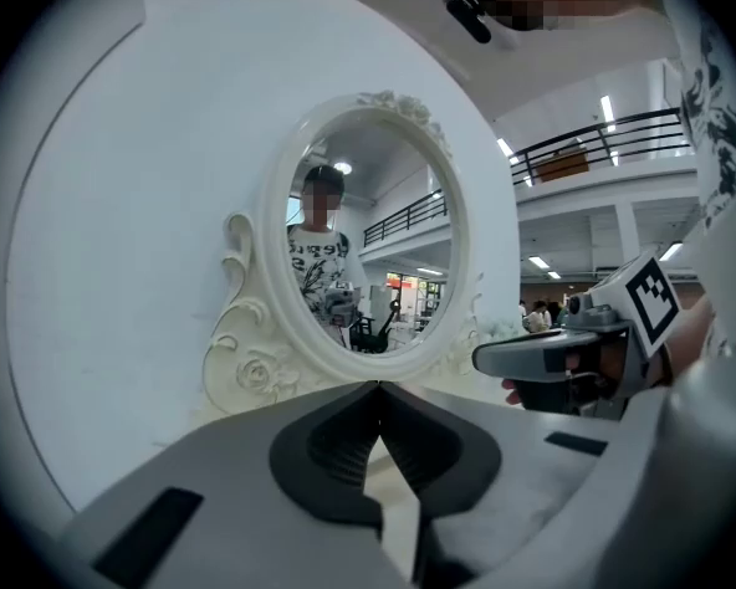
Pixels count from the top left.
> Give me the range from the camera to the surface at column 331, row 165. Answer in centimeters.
32.6 cm
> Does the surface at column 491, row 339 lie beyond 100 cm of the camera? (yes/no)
no
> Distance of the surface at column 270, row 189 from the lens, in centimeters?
24.6 cm
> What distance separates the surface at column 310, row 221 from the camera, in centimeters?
31.5 cm
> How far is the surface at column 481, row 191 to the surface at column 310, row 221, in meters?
0.625 m
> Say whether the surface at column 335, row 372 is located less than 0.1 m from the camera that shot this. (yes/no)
no
